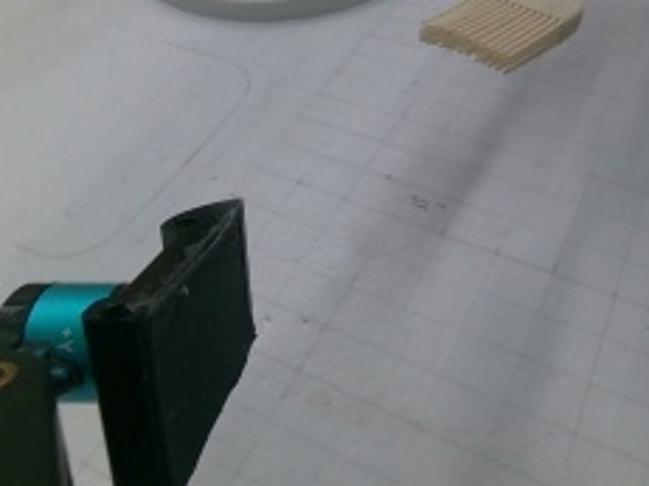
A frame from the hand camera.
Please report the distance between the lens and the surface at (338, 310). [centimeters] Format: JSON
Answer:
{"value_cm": 23.7}
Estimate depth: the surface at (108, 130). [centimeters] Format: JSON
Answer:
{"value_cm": 31.6}
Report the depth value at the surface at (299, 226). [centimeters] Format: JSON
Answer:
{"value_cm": 26.4}
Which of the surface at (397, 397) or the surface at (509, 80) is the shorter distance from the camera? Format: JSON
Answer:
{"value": "surface at (397, 397)"}
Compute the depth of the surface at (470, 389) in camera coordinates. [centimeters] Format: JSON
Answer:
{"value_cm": 21.1}
